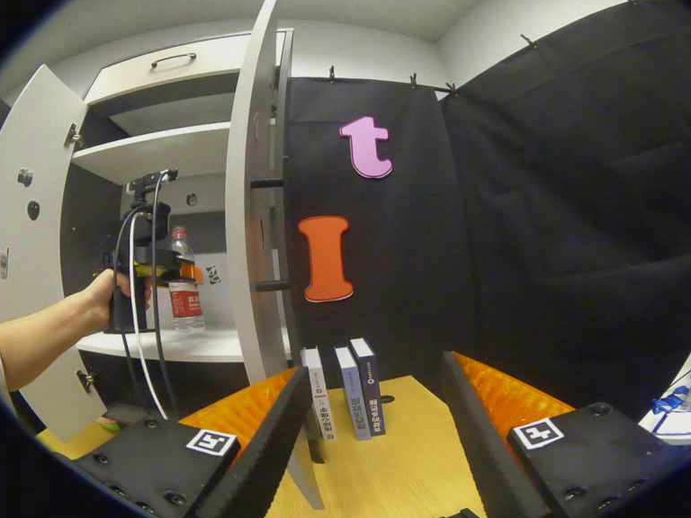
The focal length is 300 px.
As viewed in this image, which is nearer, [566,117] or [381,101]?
[566,117]

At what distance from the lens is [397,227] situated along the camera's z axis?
0.947 metres

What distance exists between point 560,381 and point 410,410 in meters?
0.548

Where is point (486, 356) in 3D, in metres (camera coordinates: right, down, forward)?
(0.549, 0.452, 0.987)

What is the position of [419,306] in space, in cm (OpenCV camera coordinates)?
(25.5, 18.9, 96.2)

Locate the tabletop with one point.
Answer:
(384, 486)

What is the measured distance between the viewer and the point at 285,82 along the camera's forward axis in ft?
1.435

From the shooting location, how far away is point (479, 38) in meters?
1.132

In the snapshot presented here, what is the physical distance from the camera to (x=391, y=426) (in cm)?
66.3

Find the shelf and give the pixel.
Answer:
(185, 345)

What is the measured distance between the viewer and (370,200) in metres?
0.931

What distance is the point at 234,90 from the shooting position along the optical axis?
0.513 meters

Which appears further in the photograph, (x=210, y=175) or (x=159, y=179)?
(x=210, y=175)

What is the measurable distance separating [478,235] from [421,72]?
1.312m

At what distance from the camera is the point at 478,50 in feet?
3.852

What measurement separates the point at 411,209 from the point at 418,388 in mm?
715

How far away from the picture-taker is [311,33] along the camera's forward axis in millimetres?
1265

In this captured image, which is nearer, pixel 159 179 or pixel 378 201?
pixel 159 179

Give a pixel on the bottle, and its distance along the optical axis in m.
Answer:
(184, 289), 0.453 m

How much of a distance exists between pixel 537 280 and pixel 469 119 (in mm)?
772
